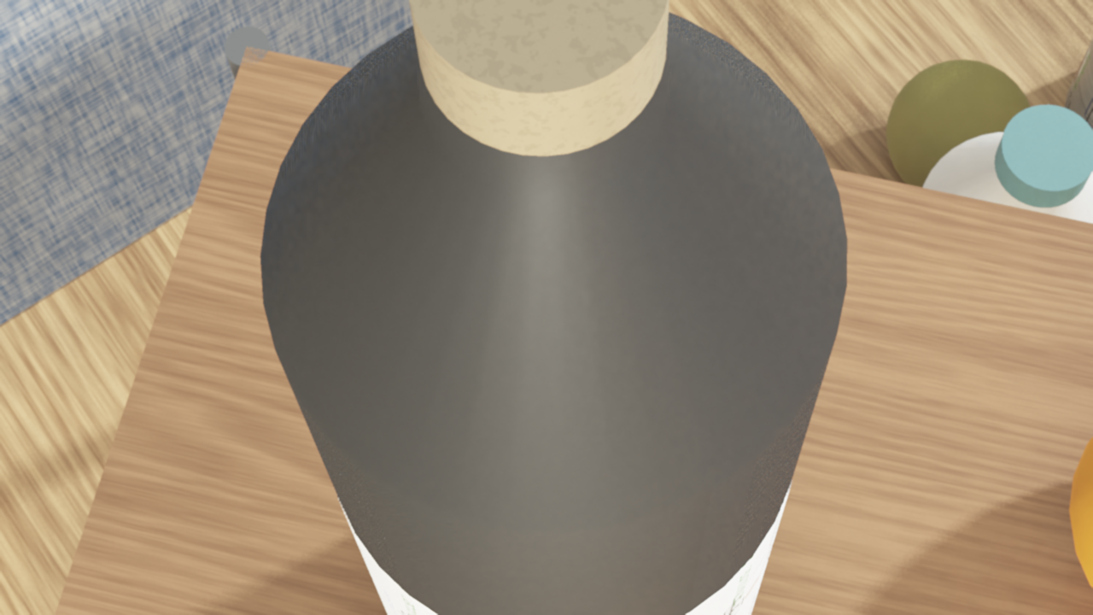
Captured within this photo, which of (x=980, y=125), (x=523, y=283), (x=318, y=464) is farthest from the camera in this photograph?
(x=980, y=125)

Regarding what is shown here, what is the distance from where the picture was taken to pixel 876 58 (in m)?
0.853

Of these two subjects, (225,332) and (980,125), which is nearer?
(225,332)

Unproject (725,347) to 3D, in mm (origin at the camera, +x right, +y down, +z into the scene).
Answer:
(24, 5, 276)

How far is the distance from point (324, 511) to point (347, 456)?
24.1cm

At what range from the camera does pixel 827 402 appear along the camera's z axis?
0.538 m

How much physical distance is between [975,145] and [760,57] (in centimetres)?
18.8

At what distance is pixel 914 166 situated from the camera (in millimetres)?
794

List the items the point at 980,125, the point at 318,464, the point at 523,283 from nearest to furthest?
the point at 523,283, the point at 318,464, the point at 980,125

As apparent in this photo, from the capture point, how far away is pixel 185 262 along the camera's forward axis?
557mm

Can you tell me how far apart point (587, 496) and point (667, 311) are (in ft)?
0.107

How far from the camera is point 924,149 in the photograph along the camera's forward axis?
786mm

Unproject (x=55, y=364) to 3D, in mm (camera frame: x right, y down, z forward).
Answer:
(-197, 23, 812)

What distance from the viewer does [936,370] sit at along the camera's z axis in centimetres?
54.0

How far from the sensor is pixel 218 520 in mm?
530

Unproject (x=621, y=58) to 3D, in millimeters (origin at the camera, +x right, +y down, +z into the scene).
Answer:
(8, -28, 226)

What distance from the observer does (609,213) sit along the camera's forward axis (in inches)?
9.91

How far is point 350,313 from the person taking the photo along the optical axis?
10.93 inches

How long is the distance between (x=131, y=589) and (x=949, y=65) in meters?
0.415

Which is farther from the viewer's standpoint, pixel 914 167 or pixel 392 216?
pixel 914 167

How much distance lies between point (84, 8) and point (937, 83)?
0.385 meters

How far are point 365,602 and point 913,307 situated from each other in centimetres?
16.6

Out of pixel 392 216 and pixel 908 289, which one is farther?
pixel 908 289
